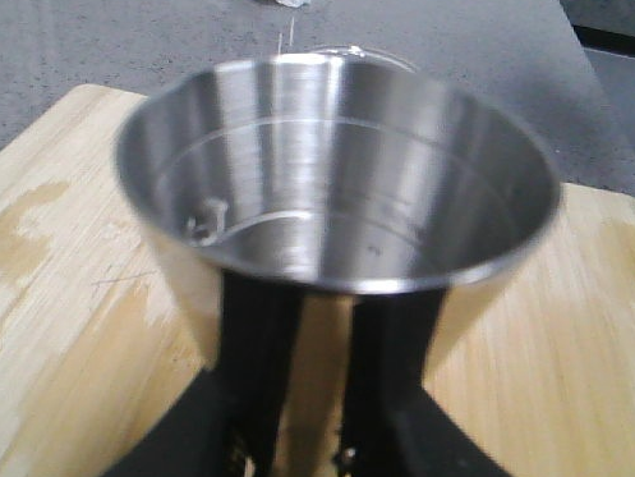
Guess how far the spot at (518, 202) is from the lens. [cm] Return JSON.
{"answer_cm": 7}
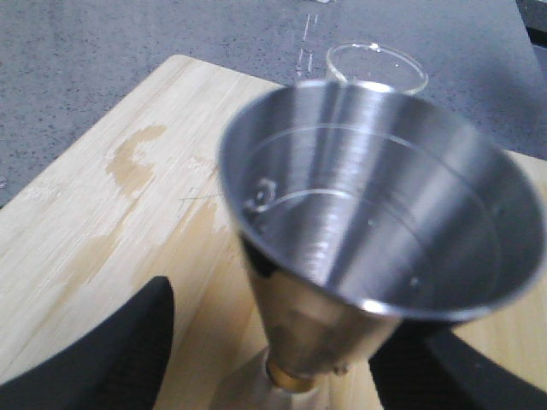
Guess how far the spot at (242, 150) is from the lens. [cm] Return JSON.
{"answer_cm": 7}
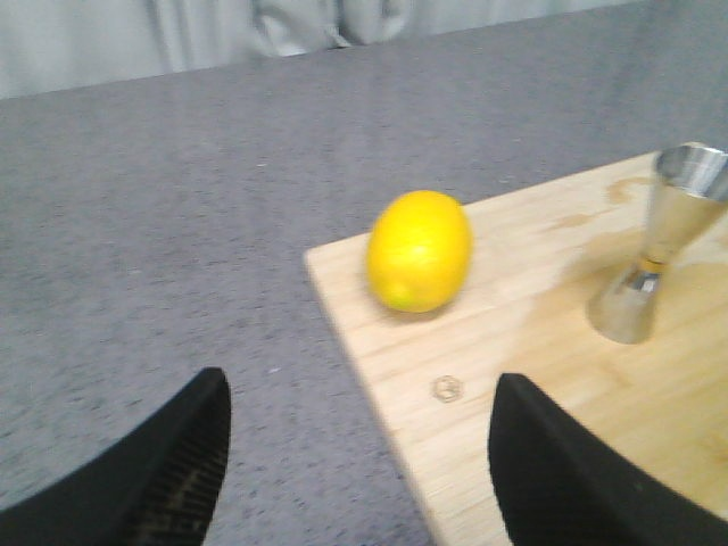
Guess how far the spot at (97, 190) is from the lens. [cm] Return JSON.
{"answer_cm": 46}
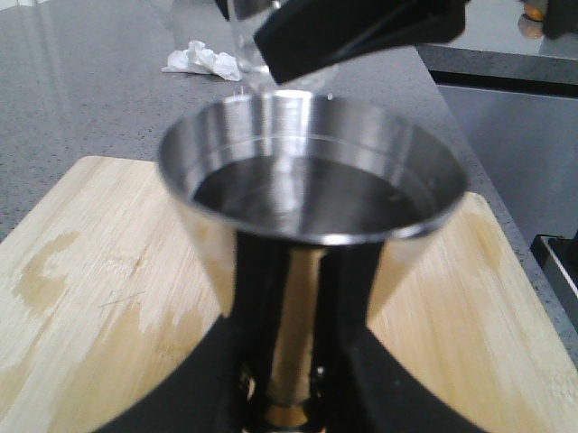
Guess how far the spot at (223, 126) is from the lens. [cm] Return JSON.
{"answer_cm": 8}
